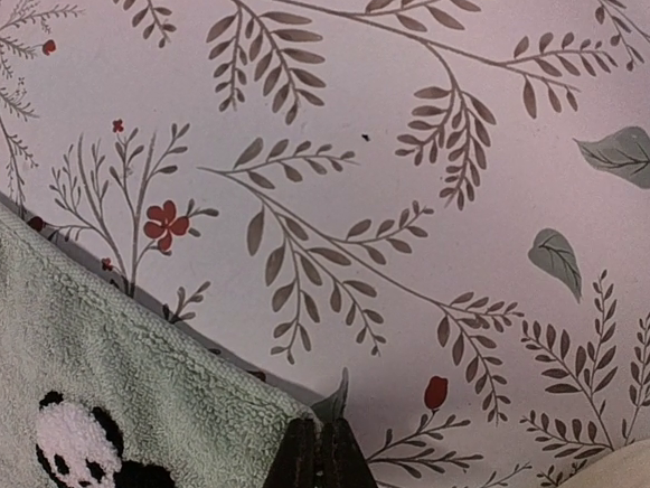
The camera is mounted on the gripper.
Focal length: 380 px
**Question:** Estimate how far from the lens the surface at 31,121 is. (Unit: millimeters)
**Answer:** 96

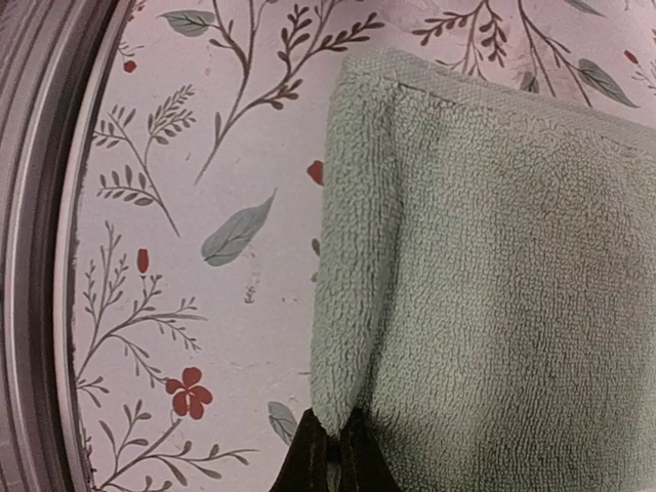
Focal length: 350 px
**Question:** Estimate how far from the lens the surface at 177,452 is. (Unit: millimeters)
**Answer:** 103

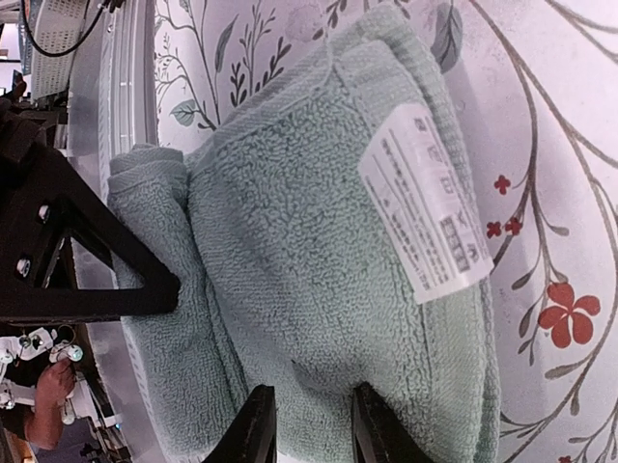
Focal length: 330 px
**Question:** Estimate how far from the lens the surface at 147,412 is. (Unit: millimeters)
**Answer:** 291

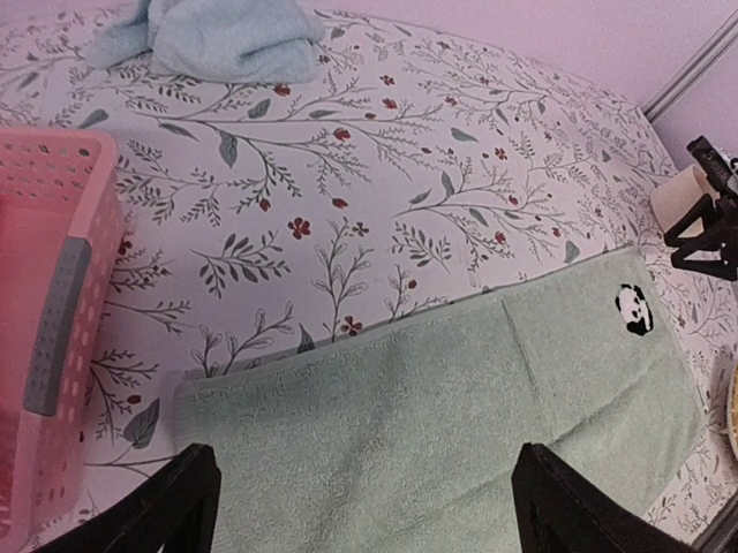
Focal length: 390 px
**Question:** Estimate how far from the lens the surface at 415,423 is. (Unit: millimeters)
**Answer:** 241

